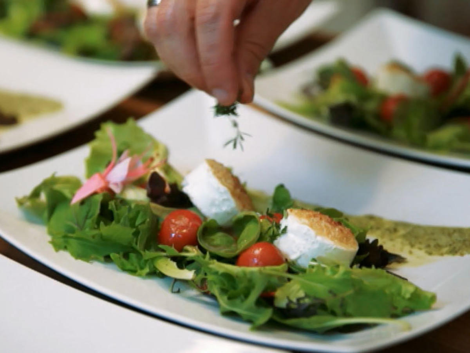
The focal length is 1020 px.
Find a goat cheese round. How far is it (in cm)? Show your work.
Pixel: (315, 238)
Edge pixels: (280, 227), (357, 248)
Size in the image = sqrt((357 - 280)**2 + (248 - 227)**2) = 80 px
True size ~ 4.6 cm
Depth = focal length * true size / size in the image = 1020 * 4.6 / 80 = 58.6 cm
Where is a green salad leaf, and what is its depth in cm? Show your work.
Pixel: (346, 297)
Edge pixels: (274, 301), (434, 294)
Size in the image = sqrt((434 - 274)**2 + (301 - 294)**2) = 160 px
True size ~ 8.6 cm
Depth = focal length * true size / size in the image = 1020 * 8.6 / 160 = 54.8 cm
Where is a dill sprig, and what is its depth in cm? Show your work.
Pixel: (234, 124)
Edge pixels: (223, 105), (242, 150)
Size in the image = sqrt((242 - 223)**2 + (150 - 105)**2) = 49 px
True size ~ 3.0 cm
Depth = focal length * true size / size in the image = 1020 * 3.0 / 49 = 62.4 cm
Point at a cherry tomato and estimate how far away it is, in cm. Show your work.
Pixel: (260, 255)
Edge pixels: (237, 259), (281, 254)
Size in the image = sqrt((281 - 237)**2 + (259 - 254)**2) = 44 px
True size ~ 2.6 cm
Depth = focal length * true size / size in the image = 1020 * 2.6 / 44 = 60.3 cm
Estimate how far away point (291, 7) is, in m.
0.638
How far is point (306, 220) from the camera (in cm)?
59.0
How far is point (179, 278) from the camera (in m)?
0.580
